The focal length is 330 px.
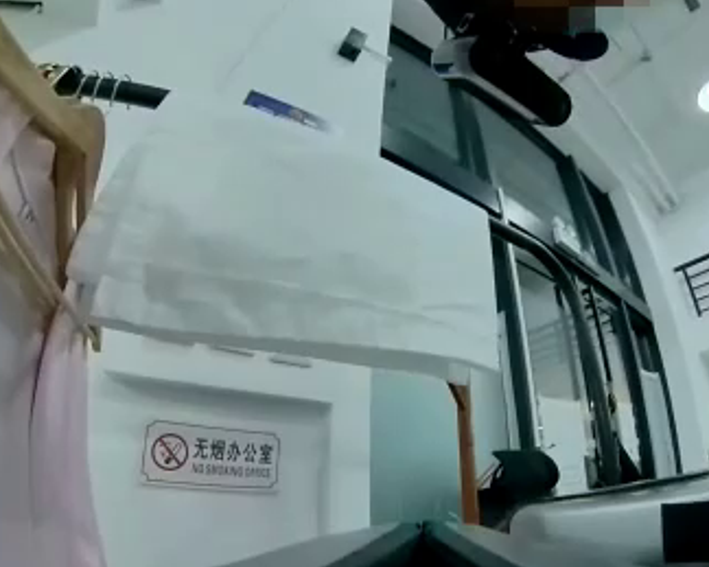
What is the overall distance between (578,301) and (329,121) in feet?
2.99

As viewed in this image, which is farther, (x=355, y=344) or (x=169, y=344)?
(x=169, y=344)

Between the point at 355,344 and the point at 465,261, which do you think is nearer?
the point at 355,344

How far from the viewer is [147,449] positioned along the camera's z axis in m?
0.50

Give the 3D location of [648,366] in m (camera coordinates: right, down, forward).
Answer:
(3.120, 0.750, 2.609)

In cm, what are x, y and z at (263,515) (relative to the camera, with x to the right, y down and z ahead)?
(-18.6, 41.5, 51.8)

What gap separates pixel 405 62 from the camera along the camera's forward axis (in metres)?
2.72

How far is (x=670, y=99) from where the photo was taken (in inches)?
116.50

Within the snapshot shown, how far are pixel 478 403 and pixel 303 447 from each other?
946 millimetres

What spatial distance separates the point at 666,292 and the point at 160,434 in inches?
172.65

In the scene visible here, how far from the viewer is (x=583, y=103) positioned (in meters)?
3.16

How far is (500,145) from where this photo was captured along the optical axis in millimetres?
2861

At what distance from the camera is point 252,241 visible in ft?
0.87

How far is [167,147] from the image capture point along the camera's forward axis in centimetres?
28.7

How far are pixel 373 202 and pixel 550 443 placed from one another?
5.298 ft

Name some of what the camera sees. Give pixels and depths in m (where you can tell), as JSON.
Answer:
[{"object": "no-smoking sign", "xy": [208, 456], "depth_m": 0.540}, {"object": "white cloth", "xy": [292, 255], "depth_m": 0.274}, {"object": "dark rail", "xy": [110, 88]}]

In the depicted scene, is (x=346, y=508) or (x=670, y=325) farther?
(x=670, y=325)

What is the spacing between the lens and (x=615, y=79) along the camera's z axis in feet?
10.03
